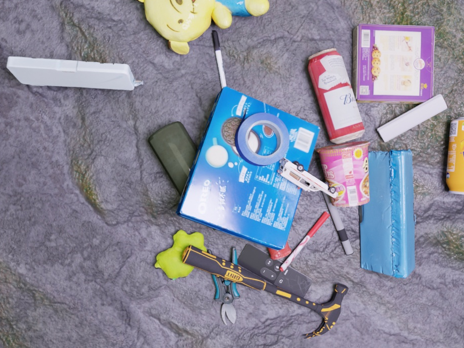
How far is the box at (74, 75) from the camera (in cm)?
80.6
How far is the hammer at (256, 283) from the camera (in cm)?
85.8
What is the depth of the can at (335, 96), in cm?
85.9
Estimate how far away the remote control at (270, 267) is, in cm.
88.7
